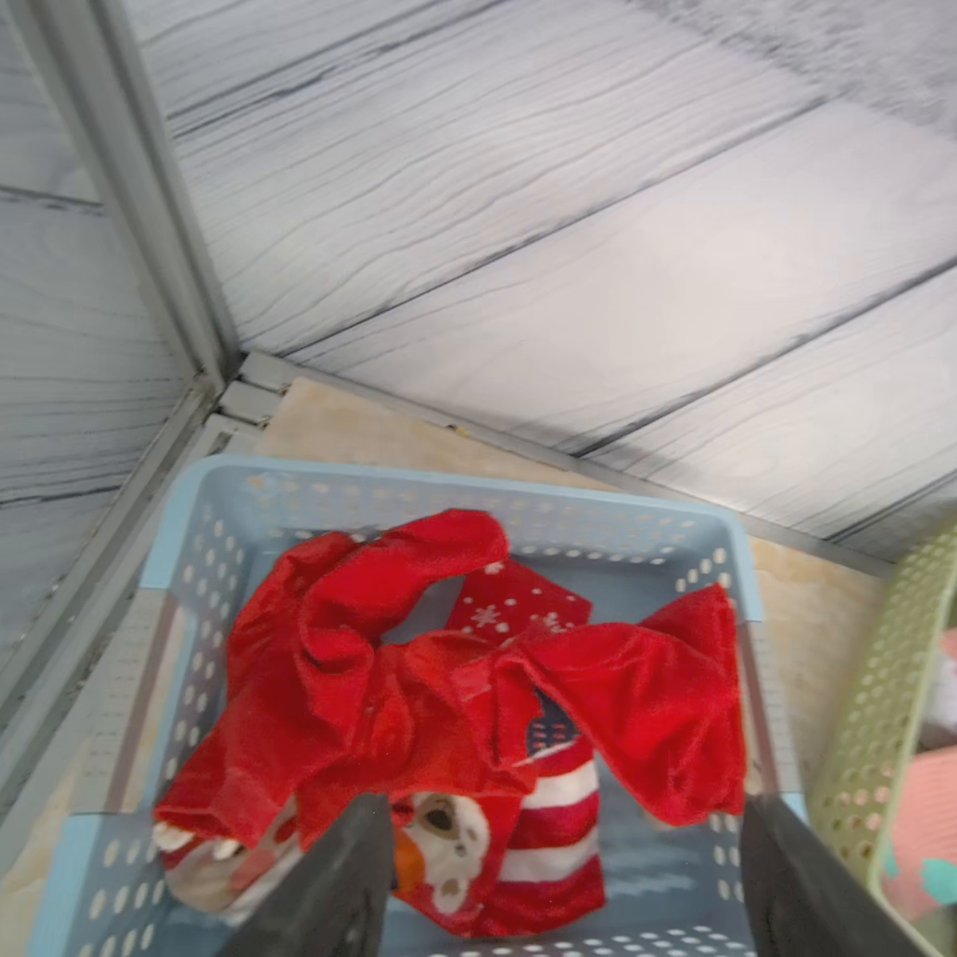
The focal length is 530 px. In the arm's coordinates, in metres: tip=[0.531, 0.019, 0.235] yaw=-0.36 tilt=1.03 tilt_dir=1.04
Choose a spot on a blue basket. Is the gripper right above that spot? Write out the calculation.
Blue basket: pixel (710, 532)
Going straight down, the gripper lands at: (441, 832)
Offset right in the picture ~ 0.140 m
Offset up in the picture ~ 0.145 m
Picture right, in the arm's axes = (cos(yaw), sin(yaw)) = (cos(-0.36), sin(-0.36)) = (0.936, -0.352)
Picture up, in the arm's axes = (-sin(yaw), cos(yaw)) = (0.352, 0.936)
Move = offset right * picture right + offset up * picture up = 0.140 * (0.936, -0.352) + 0.145 * (0.352, 0.936) = (0.182, 0.086) m
New position = tip + move = (0.531, 0.019) + (0.182, 0.086) = (0.713, 0.105) m
Distance to move = sqrt(0.182**2 + 0.086**2) = 0.201 m
Lined up (within 0.02 m)? 0.201 >= 0.02, so no
